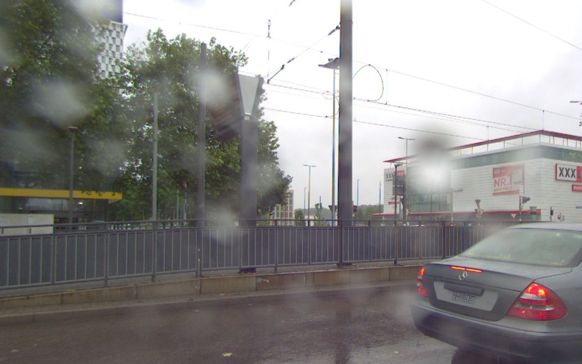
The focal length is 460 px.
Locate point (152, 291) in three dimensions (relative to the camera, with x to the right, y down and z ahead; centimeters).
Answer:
(-219, 168, 742)

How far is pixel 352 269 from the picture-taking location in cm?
908

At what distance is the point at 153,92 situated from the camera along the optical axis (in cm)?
787

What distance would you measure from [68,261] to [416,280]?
17.6ft

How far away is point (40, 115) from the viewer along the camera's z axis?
112 ft

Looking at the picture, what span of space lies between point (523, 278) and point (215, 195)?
35498mm

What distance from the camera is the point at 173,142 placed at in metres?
37.0

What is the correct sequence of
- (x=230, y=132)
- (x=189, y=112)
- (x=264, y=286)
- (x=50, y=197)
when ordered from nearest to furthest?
1. (x=264, y=286)
2. (x=230, y=132)
3. (x=189, y=112)
4. (x=50, y=197)

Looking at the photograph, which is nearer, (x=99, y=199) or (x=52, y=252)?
(x=52, y=252)

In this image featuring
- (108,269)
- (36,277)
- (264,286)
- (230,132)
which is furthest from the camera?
(230,132)

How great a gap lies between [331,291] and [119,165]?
33498 millimetres

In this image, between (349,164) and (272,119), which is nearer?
(349,164)

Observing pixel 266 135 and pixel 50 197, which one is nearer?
pixel 266 135

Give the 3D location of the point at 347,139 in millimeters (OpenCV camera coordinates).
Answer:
(1229, -868, 9808)

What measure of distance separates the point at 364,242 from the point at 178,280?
3870mm

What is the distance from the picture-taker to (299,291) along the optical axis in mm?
7957

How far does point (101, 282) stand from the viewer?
728 cm

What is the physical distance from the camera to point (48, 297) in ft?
22.2

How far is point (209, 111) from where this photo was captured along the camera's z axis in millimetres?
9990

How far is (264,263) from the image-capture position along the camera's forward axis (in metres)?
8.45

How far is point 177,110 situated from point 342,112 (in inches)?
1173

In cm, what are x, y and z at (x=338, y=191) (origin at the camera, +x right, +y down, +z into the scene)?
(101, 19, 969)

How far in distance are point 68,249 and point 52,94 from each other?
90.4 ft
